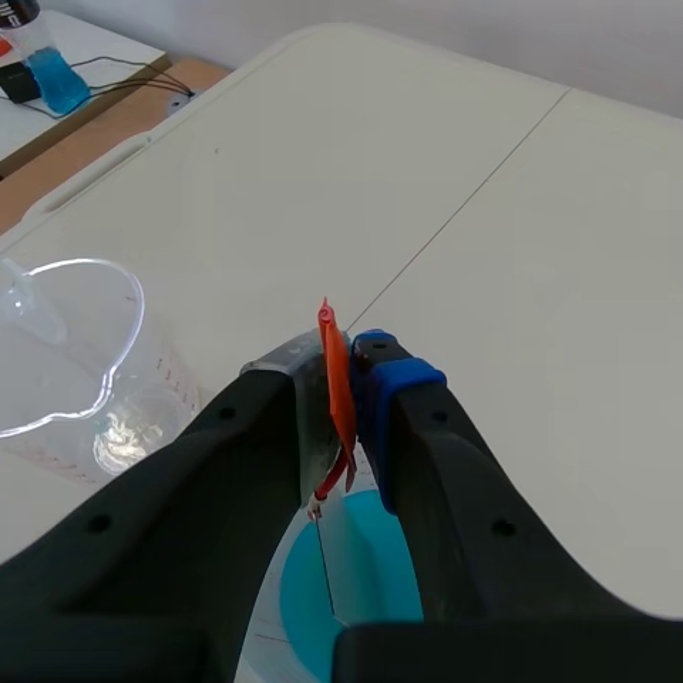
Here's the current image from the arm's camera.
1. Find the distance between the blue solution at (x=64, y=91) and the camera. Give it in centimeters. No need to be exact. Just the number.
86
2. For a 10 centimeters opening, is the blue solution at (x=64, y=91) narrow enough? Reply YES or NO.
YES
